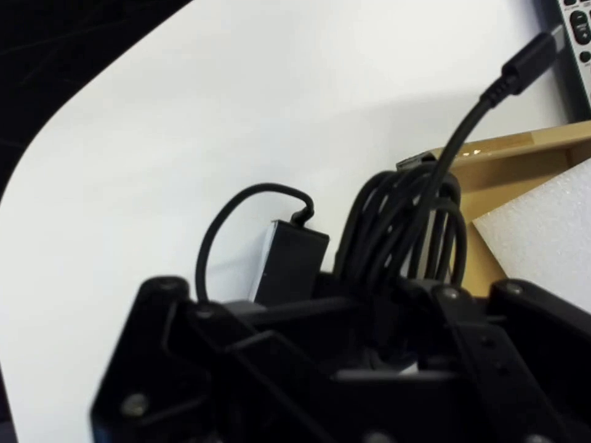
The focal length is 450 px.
0.1 m: is pixel (545, 225) farther than that from the camera? Answer yes or no. -> yes
How far apart, point to point, are pixel (545, 225) and pixel (35, 335), in m? -> 0.316
If I'm looking through this camera, how far away is pixel (545, 307), in m? -> 0.118
Of pixel (35, 335) and pixel (531, 395), which is a longer way from the camera? -> pixel (35, 335)
Which one is closer up, pixel (181, 93) or pixel (554, 322)? -> pixel (554, 322)
I want to know how far pixel (195, 282) is from the camera. Give it in m. -> 0.287
How far would I have to move to get from pixel (554, 322) to pixel (531, 395) in a straight line, in m? -> 0.041
